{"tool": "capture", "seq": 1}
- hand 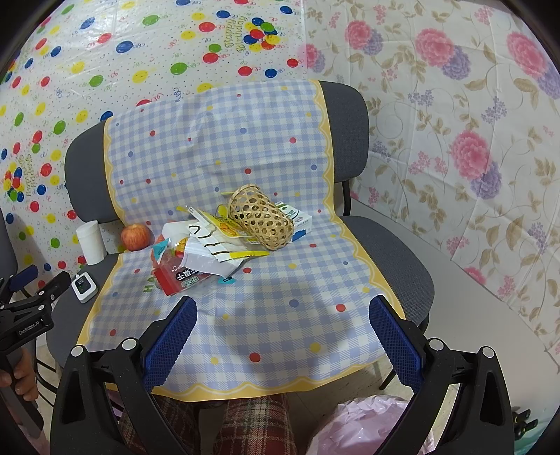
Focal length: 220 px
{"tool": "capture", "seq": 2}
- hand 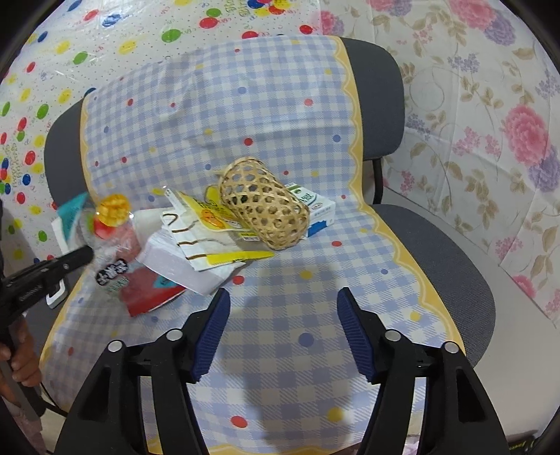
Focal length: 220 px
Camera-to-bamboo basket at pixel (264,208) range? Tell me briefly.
About 26.2 centimeters from the camera.
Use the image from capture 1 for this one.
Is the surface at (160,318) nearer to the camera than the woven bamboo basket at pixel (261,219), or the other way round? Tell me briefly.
The surface at (160,318), by the look of it.
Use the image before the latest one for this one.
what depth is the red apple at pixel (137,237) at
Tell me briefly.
45.1 centimeters.
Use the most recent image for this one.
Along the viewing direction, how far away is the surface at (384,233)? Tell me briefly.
About 31.3 centimeters from the camera.
